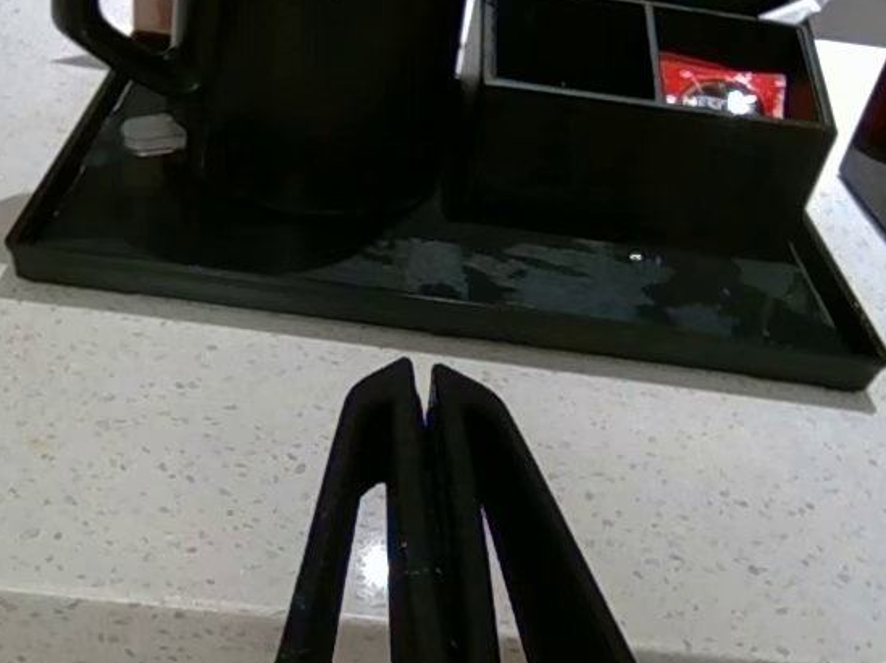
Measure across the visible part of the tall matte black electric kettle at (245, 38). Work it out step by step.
Actual size ≈ 16.3 cm
Opposite edges: (73, 38), (457, 38)
Apparent size = 457 - 73 = 384 px
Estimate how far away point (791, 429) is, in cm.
40.5
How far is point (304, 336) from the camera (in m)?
0.414
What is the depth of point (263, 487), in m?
0.343
